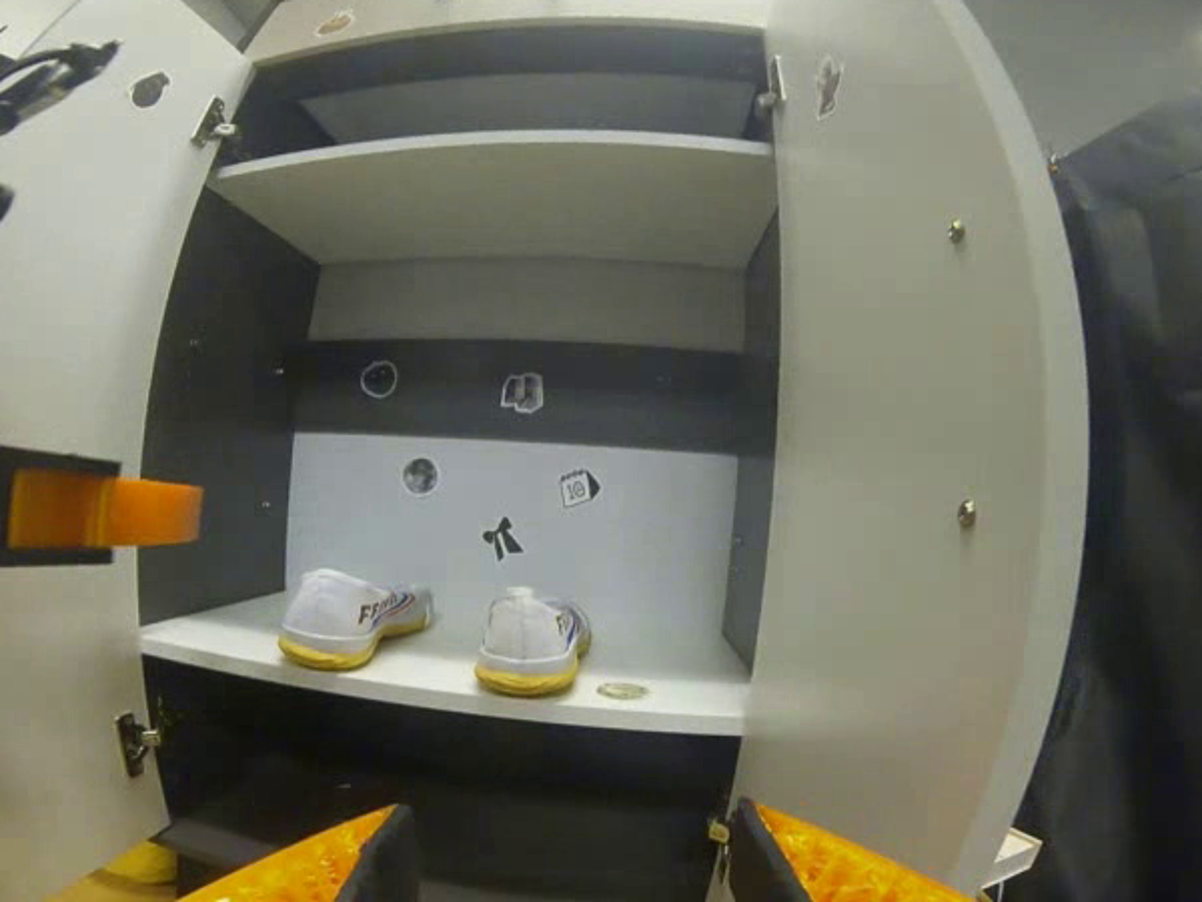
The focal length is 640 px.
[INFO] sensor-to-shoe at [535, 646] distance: 0.404 m
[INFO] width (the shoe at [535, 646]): 0.065 m
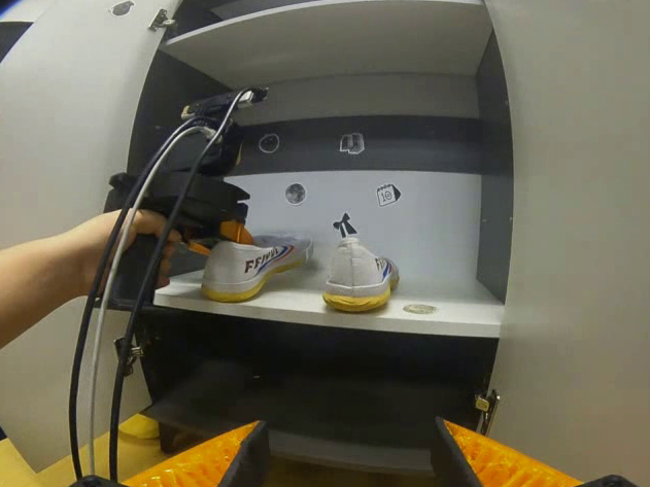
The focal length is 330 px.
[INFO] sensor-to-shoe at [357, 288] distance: 0.323 m
